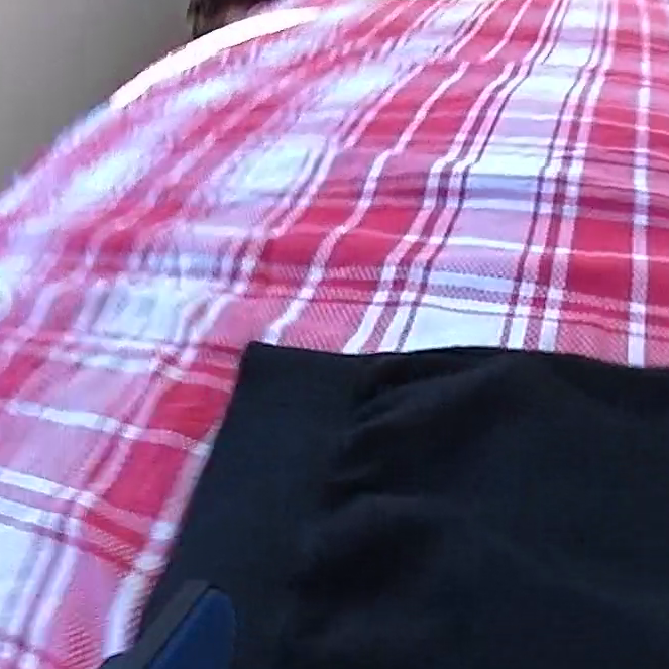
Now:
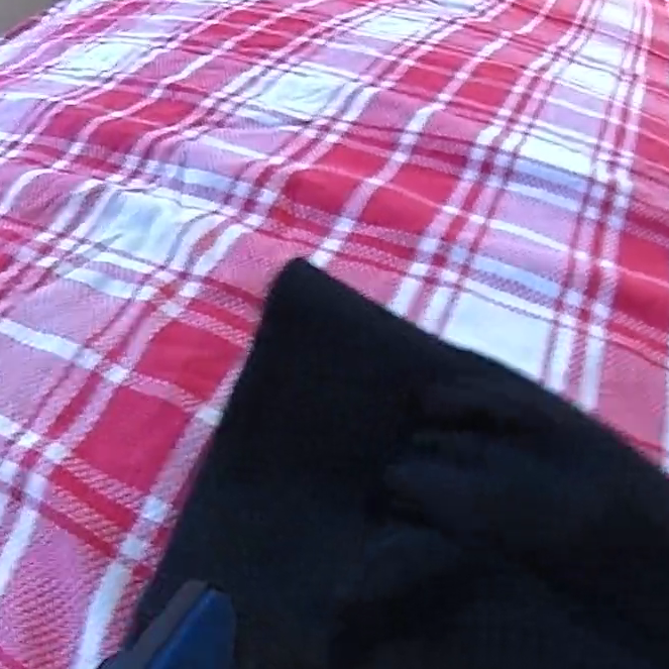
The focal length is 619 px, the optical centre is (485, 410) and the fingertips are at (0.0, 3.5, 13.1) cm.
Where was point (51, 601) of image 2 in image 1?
[88, 614]
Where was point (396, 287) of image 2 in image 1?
[361, 316]
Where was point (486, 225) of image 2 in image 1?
[443, 243]
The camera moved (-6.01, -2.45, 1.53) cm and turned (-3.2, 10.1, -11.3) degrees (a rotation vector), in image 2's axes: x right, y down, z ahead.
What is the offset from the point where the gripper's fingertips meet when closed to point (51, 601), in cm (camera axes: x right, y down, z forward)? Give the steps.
Same point in image 1: (88, 614)
Lens distortion: too large to triangulate
Depth: about 14.4 cm
Right of the camera: about -12.9 cm
Down from the camera: about 5.7 cm
From the fingertips = (right, down, depth) - fingertips = (-12.9, 5.7, 14.4) - (0.0, 3.5, 13.1) = (-12.9, 2.2, 1.3) cm
Is that point where the fingertips would close? no
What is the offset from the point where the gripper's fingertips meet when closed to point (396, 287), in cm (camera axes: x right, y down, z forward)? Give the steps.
Same point in image 1: (361, 316)
Lens distortion: small
Corrected for the turn = (361, 316) rotated by (3.2, -10.1, 11.3) degrees = (267, 240)
Parallax in x = 267 - 396 = -129 px
Pixels from centre = 267 - 485 = -218 px
Depth = (focal length * move right - pixels from centre * move ahead) / parallax = (619 * (-6.01) - (-218) * 1.53) / (-129) = (-3720.19 - (-333.54)) / (-129) = -3386.65 / (-129) = 26.3 cm
Right of the camera: about -3.9 cm
Down from the camera: about -5.4 cm
From the fingertips = (right, down, depth) - fingertips = (-3.9, -5.4, 26.3) - (0.0, 3.5, 13.1) = (-3.9, -8.9, 13.2) cm
Is that point where the fingertips would close? no
